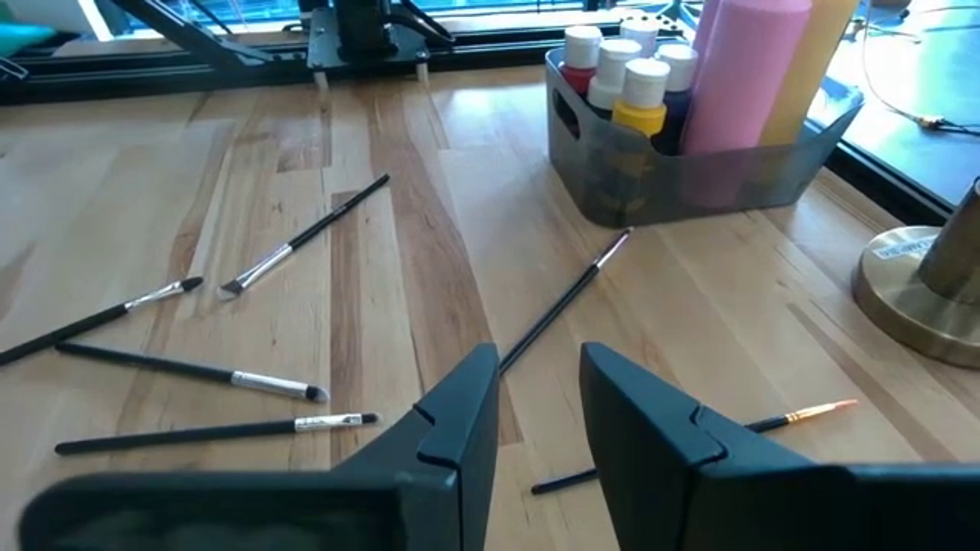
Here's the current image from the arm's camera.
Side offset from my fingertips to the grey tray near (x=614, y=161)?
right 61 mm

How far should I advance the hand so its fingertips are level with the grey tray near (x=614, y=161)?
around 224 mm

